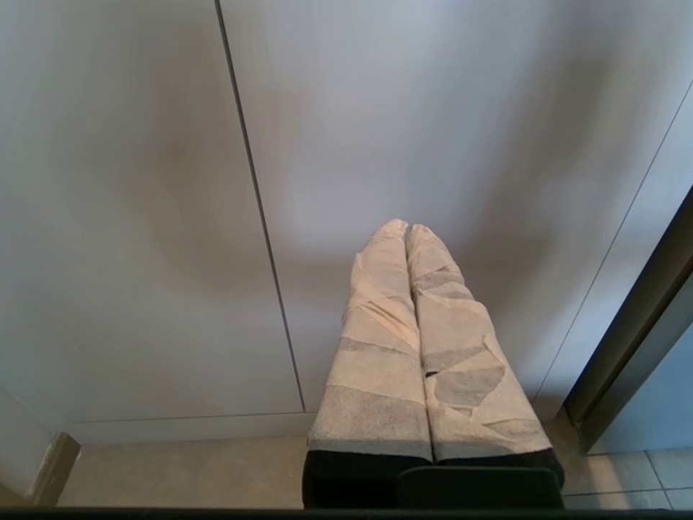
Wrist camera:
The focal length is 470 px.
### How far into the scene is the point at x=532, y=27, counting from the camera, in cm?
43.0 cm

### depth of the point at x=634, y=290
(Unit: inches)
29.4 in

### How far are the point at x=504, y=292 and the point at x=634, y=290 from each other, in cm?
23.4 cm

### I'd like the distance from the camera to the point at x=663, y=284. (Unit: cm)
68.2 cm

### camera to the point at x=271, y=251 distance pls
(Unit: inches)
23.9 in

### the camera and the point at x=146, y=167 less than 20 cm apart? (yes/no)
no

